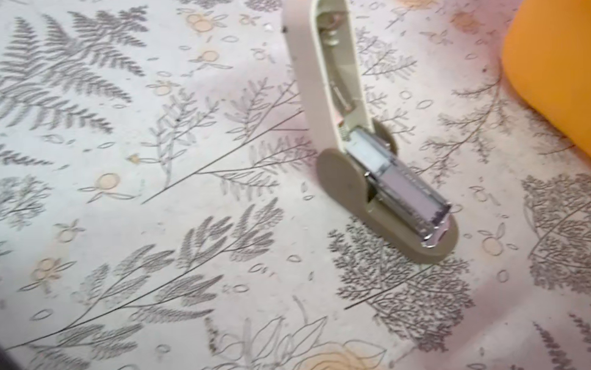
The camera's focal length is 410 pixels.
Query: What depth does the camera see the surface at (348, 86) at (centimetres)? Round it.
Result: 17 centimetres.
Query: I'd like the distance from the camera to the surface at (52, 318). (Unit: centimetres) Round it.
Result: 14 centimetres.
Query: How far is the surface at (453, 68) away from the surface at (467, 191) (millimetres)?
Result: 85 millimetres.
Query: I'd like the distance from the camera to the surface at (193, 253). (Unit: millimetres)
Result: 164 millimetres.
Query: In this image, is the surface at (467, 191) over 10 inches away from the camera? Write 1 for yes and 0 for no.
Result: 0
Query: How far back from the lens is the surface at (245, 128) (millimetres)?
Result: 204 millimetres.
